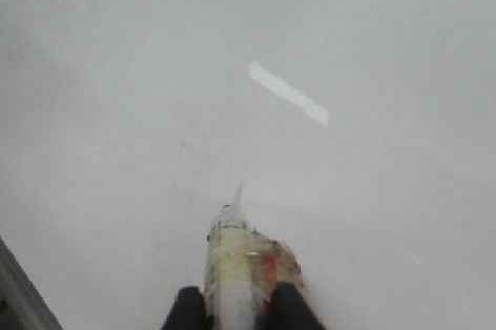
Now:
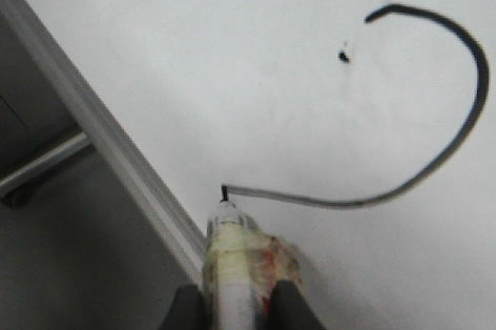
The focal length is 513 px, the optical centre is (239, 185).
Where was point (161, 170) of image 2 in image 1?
[65, 323]
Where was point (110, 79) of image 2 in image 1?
[25, 243]
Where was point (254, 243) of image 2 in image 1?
moved
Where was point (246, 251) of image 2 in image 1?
moved
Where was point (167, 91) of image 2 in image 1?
[72, 254]
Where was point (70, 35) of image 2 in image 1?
out of view
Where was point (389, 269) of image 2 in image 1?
out of view
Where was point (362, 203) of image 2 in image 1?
out of view
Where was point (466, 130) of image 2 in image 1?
hidden
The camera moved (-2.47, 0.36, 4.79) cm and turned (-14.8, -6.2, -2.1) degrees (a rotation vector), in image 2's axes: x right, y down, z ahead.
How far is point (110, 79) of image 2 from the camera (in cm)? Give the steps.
Same point in image 1: (25, 243)
Lens distortion: small
Corrected for the turn = (25, 243) rotated by (14.8, 6.2, 2.1) degrees = (87, 103)
Parallax in y = 103 - 79 = 24 px
Pixels from centre = 103 - 185 = -82 px
Depth = (focal length × move down - pixels from centre × move ahead) / parallax = (513 × 0.36 - (-82) × 4.79) / 24 = (184.68 - (-392.78)) / 24 = 577.46 / 24 = 24.1 cm
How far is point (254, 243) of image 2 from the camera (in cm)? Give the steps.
Same point in image 1: it moved, so can't triangulate
Depth ≈ 14.4 cm
